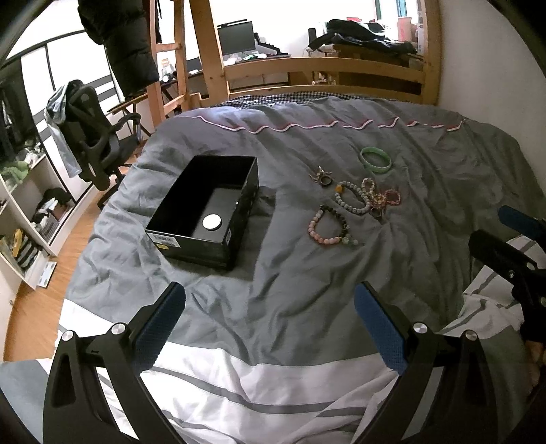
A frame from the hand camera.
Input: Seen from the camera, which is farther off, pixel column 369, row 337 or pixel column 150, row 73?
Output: Pixel column 150, row 73.
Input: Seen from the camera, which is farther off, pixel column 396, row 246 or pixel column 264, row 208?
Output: Pixel column 264, row 208.
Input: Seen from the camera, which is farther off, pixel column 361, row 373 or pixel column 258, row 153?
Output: Pixel column 258, row 153.
